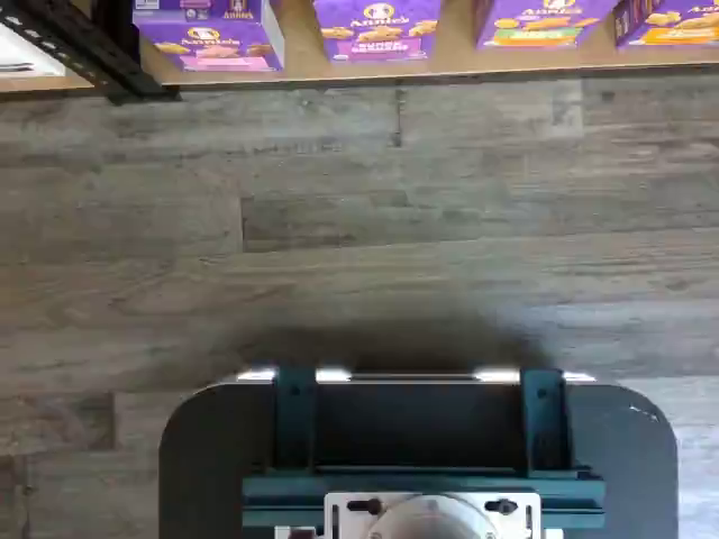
Please give distance of the box located at (x=210, y=37) from the point at (x=228, y=381). I need it in centimeters. Format: JSON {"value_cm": 38.9}
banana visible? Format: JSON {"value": false}
